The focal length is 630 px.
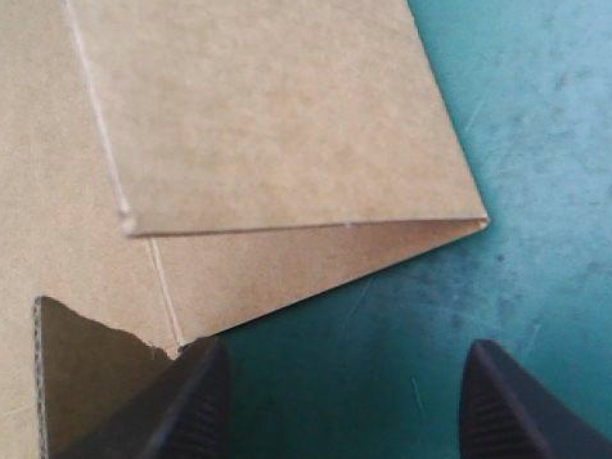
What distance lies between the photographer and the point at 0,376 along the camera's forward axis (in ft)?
0.759

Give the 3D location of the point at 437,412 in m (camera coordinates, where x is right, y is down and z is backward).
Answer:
(0.035, 0.048, -0.166)

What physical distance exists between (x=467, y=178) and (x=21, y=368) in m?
0.167

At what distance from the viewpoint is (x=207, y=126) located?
0.093m

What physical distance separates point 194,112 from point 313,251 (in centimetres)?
9.6

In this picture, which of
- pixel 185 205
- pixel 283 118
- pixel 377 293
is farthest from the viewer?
pixel 377 293

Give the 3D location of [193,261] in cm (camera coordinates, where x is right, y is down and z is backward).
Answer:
(-3.5, 1.0, -20.2)

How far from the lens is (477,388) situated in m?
0.107

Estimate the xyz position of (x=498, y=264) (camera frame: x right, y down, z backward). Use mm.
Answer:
(50, 9, -163)

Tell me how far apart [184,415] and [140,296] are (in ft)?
0.396

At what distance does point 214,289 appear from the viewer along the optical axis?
197mm

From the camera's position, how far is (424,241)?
6.69 inches

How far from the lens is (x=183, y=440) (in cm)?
9.4

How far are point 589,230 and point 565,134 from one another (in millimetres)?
25

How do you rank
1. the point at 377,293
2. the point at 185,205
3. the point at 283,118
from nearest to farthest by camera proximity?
1. the point at 185,205
2. the point at 283,118
3. the point at 377,293

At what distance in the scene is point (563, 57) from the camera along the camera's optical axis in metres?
0.160

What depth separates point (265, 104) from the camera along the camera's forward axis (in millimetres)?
106

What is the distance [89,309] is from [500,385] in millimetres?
157

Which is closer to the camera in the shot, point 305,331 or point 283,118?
point 283,118

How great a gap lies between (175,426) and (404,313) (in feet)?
0.307

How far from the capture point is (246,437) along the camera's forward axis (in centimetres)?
19.0

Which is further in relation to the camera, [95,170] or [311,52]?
[95,170]
